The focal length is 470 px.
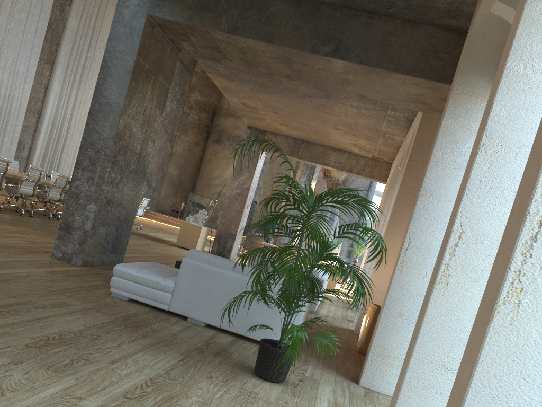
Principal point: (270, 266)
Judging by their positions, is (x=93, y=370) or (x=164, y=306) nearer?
(x=93, y=370)

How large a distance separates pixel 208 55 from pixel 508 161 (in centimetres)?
541

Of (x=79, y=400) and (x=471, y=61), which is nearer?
(x=79, y=400)

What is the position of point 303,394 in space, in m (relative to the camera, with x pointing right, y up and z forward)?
(0.25, -0.98, 3.58)

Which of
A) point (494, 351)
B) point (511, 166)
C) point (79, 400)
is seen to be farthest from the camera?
point (79, 400)

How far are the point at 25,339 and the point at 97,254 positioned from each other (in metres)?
3.40

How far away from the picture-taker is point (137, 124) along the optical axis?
629 centimetres

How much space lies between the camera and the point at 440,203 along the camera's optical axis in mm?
4144

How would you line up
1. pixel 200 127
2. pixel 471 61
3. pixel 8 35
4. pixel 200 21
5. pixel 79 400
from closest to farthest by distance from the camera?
pixel 79 400
pixel 471 61
pixel 200 21
pixel 8 35
pixel 200 127

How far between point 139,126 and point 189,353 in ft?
12.7

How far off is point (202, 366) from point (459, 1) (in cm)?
430

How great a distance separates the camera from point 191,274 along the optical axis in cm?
475

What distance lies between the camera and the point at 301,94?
9.06 m

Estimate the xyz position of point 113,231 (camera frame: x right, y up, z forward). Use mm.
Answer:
(-2211, 493, 6532)

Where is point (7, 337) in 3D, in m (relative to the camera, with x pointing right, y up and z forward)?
(-1.69, -0.45, 2.98)

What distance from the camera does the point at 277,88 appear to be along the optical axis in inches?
360

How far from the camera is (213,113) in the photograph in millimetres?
28990

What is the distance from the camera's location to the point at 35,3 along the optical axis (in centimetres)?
1472

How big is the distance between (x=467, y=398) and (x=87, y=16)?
19.8 m

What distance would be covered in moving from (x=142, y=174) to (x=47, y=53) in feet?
40.7

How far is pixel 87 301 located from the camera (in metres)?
4.42

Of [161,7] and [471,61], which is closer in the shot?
[471,61]

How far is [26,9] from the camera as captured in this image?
1442cm
